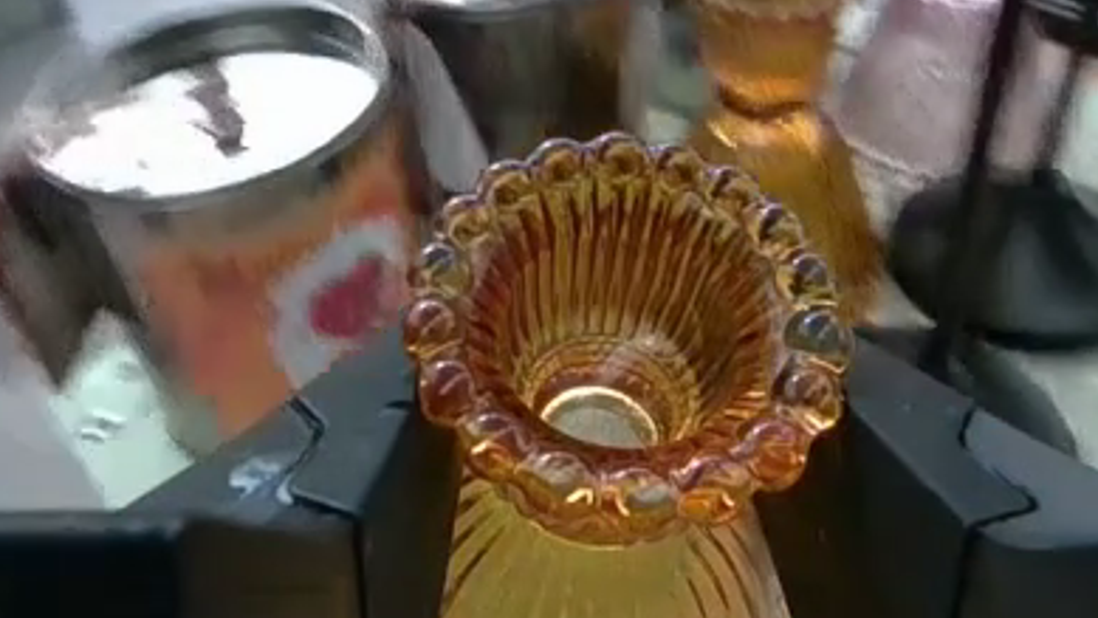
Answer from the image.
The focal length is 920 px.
What's the distance from my viewpoint to the black stemmed holder located at (1023,255), in cm? A rough figure will do. It's 24 cm away.
To grasp the amber holder located at (619,283), what opening width is needed, in cm? A rough figure will do. 4 cm, roughly.
How far is the amber holder located at (619,283) from the lid located at (218,100), in cm? A rough figure will do. I get 13 cm.
